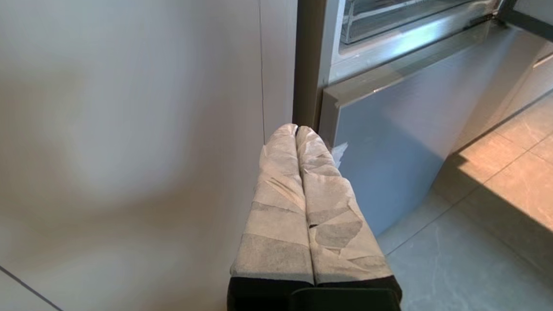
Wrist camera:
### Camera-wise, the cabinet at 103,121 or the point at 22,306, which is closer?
The cabinet at 103,121

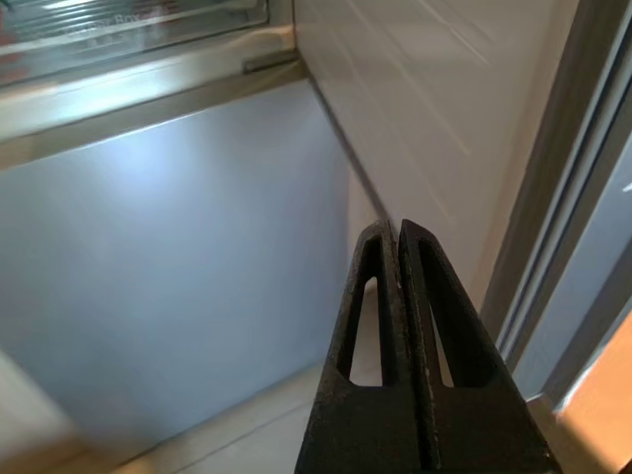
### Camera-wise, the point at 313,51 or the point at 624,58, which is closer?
The point at 624,58

